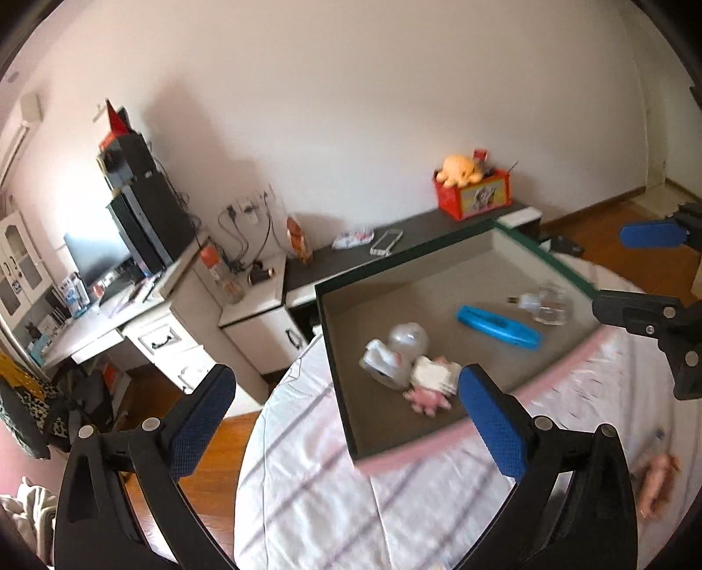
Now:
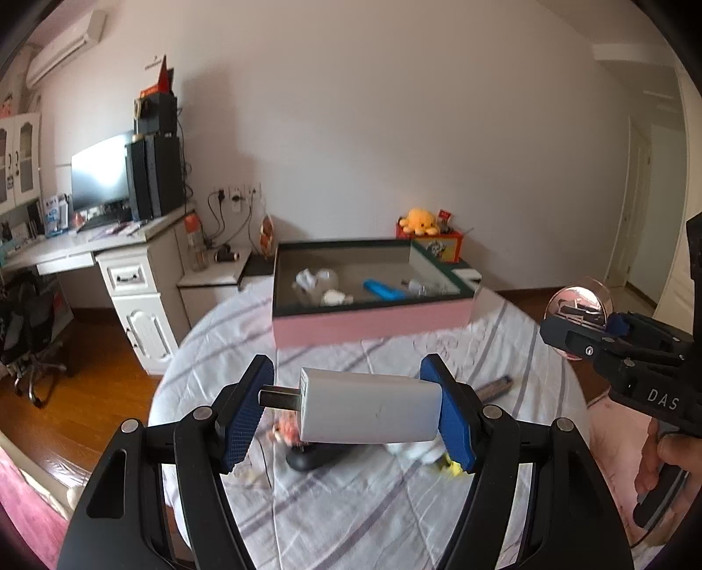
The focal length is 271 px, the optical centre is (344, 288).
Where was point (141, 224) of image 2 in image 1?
[155, 280]
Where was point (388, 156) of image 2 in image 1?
[399, 108]
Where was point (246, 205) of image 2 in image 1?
[262, 213]
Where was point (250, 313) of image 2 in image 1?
[312, 419]
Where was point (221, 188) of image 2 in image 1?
[229, 204]
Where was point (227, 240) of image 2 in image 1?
[256, 255]
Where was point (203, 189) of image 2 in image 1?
[210, 212]
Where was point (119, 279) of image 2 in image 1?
[154, 345]
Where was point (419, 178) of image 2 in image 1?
[441, 122]
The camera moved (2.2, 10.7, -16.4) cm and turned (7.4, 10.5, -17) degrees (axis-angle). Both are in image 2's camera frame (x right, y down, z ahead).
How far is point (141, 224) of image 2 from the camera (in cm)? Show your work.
In image 1: (155, 280)
Lens distortion: too large to triangulate
Depth ~ 86.2 cm
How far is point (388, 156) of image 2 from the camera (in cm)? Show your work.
In image 1: (399, 108)
Lens distortion: too large to triangulate
Depth ~ 128.8 cm
